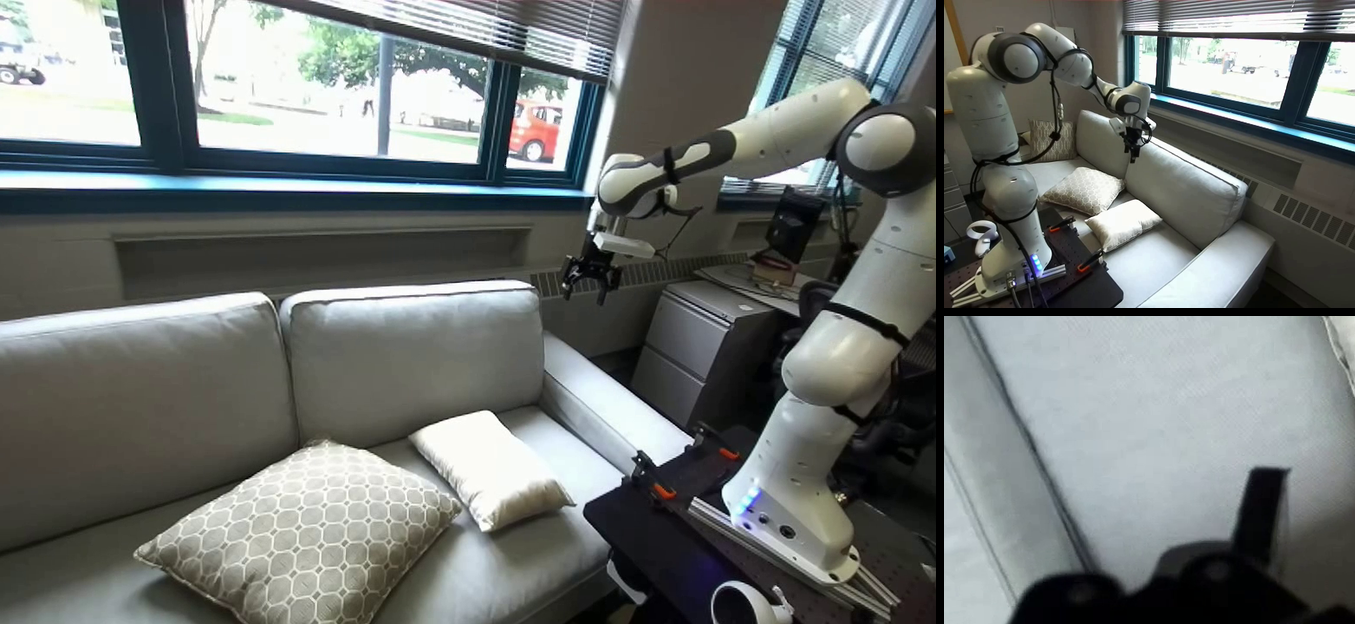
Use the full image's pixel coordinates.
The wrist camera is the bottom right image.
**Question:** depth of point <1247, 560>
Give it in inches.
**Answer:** I'd estimate 5 in.

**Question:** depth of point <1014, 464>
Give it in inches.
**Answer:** I'd estimate 30 in.

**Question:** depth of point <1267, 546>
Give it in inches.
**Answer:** I'd estimate 5 in.

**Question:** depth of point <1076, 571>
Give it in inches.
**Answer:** I'd estimate 32 in.

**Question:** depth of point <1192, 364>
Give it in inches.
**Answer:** I'd estimate 30 in.

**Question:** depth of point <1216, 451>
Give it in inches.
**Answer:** I'd estimate 30 in.

